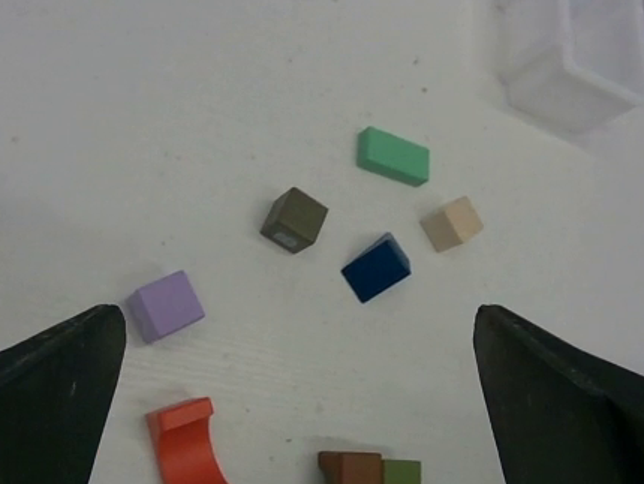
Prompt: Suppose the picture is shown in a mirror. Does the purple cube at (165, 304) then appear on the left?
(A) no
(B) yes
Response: (A)

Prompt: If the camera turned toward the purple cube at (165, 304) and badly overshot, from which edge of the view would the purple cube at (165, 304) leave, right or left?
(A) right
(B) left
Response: (A)

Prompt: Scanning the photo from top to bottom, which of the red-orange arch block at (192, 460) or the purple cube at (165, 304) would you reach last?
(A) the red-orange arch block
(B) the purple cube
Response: (A)

